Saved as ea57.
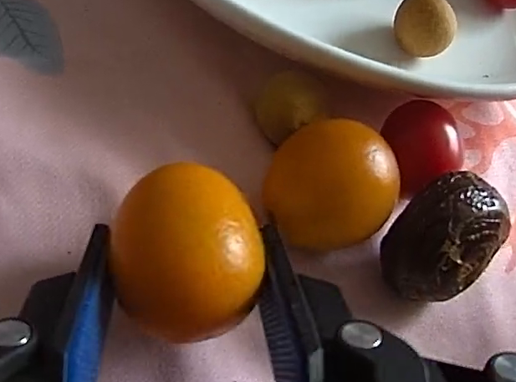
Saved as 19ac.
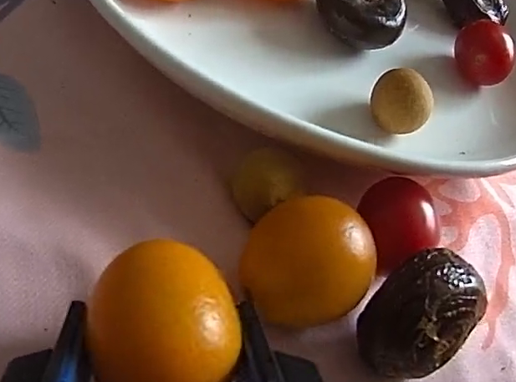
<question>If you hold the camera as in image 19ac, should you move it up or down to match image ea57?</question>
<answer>down</answer>
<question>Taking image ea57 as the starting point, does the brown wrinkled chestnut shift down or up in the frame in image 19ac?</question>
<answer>down</answer>
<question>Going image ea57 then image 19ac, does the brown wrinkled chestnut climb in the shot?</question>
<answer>no</answer>
